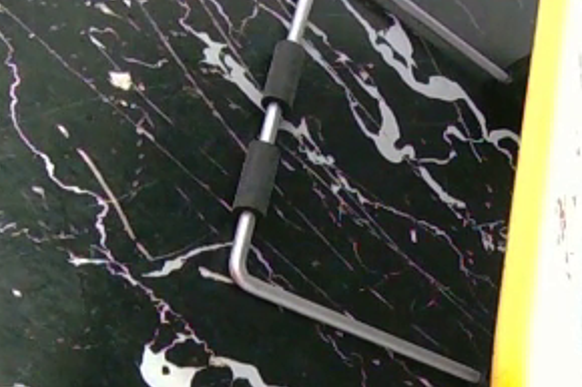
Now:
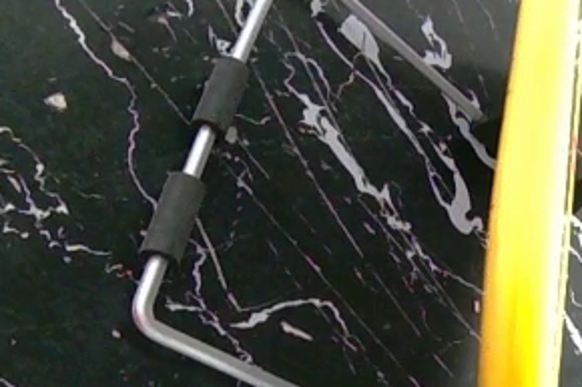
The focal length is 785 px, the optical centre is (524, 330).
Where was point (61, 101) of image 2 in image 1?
out of view
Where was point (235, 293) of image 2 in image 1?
[145, 243]
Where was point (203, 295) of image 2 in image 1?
[110, 247]
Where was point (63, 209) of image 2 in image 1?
out of view
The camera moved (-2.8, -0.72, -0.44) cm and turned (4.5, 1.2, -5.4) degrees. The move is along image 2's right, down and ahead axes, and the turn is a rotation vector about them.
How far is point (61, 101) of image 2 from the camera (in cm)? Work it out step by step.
In image 1: out of view, so can't triangulate
Depth by eye ≈ 20.5 cm
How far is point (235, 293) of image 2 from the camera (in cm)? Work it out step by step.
In image 1: (145, 243)
Lens distortion: small
Without the rotation = (145, 243) rotated by (-4.5, -1.2, 5.4) degrees = (134, 268)
Shift in x = 134 − 235 = -101 px
Pixels from centre = 134 − 524 = -390 px
Depth = (focal length × move right − pixels from centre × move ahead) / shift = (785 × (-2.8) − (-390) × (-0.44)) / (-101) = (-2198 − 171.6) / (-101) = -2369.6 / (-101) = 23.5 cm
